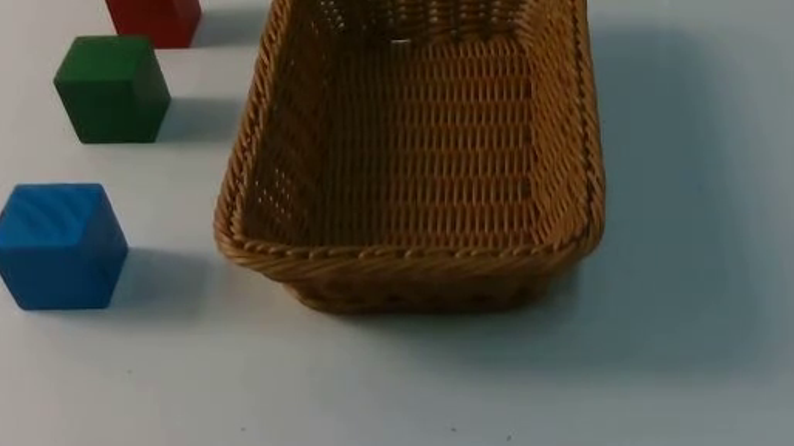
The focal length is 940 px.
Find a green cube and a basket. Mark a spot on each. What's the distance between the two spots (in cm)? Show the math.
Green cube: pixel (108, 81), depth ~ 59.1 cm
Basket: pixel (414, 170), depth ~ 59.0 cm
Difference in the image plane ~ 19.8 cm
Depth difference = 59.1 - 59.0 = 0.1 cm
Distance = sqrt(difference in the image plane**2 + depth difference**2) = sqrt(19.8**2 + 0.1**2) = 19.8 cm
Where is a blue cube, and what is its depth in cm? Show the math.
Position in the image: (57, 247)
Edge pixels: (57, 184), (57, 309)
Apparent span = 309 - 184 = 125 px
Physical span ~ 6.9 cm
Distance from the camera = focal length * physical span / apparent span = 940 * 6.9 / 125 = 51.9 cm
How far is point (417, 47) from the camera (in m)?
0.68
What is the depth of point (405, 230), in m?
0.56
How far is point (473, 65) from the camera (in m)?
0.66
